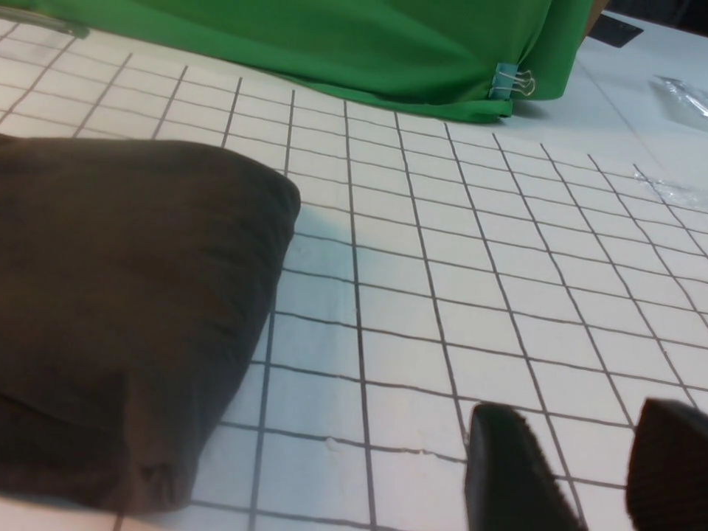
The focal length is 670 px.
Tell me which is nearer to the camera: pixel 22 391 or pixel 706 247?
pixel 22 391

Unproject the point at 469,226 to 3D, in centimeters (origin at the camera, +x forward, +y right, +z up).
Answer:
(48.7, 8.3, 2.9)

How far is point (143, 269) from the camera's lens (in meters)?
0.283

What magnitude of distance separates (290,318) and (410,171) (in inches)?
8.72

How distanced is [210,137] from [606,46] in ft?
2.645

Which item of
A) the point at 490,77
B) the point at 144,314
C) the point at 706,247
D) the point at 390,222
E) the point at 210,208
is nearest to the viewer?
the point at 144,314

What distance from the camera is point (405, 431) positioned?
1.029ft

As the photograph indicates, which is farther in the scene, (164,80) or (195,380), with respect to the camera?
(164,80)

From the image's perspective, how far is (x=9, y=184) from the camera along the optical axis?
310mm

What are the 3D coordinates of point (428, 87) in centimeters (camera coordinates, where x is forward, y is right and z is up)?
(64.7, 7.1, 17.0)

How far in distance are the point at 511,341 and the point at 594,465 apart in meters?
0.086

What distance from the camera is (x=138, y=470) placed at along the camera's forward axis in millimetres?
238

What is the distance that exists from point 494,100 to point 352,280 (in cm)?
33.9

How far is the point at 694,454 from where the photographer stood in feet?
0.329

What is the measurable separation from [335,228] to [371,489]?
0.654 ft

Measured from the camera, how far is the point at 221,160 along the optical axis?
1.182 ft

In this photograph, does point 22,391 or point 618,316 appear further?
point 618,316

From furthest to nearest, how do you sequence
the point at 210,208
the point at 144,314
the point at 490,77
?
the point at 490,77, the point at 210,208, the point at 144,314

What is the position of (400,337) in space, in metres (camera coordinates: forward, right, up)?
(0.368, 0.026, -0.040)

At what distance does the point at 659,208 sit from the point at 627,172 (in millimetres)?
65

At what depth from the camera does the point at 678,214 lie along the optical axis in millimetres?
597

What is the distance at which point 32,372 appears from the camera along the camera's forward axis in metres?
0.230

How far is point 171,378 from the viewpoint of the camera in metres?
0.240
